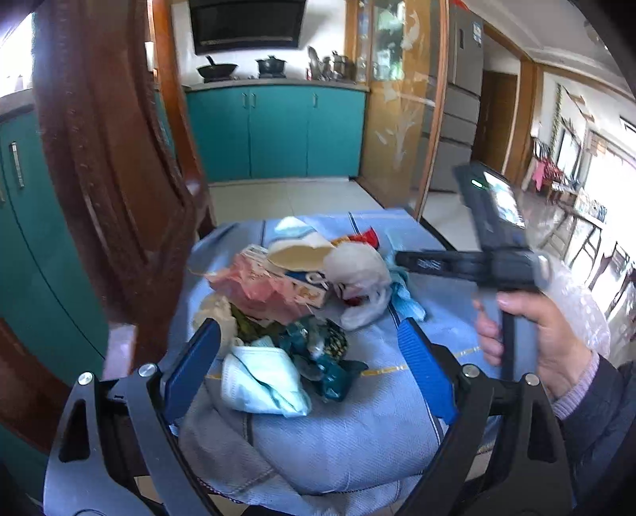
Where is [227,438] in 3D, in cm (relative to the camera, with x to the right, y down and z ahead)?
(-6.5, 14.7, 14.9)

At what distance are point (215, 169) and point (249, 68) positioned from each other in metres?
0.914

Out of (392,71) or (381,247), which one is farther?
(392,71)

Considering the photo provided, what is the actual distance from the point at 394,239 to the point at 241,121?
1.484m

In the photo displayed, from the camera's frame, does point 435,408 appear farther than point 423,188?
No

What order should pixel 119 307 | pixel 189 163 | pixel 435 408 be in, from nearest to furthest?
pixel 435 408
pixel 119 307
pixel 189 163

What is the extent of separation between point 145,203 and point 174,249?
5.7 cm

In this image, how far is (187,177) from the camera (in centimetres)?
34.0

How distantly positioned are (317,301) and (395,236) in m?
0.215

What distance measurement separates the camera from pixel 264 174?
5.612 ft

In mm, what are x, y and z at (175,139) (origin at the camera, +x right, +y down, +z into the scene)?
(-201, -177, 299)

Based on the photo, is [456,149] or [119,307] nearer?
[119,307]

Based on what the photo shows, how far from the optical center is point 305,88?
54.46 inches

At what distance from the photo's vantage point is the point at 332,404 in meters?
0.192

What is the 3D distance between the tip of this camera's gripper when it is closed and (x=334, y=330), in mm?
89

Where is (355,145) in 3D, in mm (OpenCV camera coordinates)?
(356, -843, 1710)

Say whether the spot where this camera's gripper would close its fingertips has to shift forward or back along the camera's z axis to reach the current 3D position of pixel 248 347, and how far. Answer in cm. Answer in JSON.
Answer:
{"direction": "forward", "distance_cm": 5.8}

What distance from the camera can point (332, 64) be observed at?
154.5cm

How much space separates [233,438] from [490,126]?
17.114 feet

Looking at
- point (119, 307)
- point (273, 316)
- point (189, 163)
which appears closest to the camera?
point (119, 307)

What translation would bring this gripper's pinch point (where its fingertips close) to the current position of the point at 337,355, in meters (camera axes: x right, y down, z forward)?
(0.024, 0.049, 0.065)

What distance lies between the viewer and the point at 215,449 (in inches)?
5.43

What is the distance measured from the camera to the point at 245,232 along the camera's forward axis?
42.3 centimetres

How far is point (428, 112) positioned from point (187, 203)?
1.189m

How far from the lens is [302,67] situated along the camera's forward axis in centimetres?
158.8

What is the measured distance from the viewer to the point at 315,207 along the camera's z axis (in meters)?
1.473

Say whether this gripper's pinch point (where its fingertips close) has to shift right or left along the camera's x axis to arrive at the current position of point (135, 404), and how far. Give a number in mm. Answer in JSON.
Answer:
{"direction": "left", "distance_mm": 53}
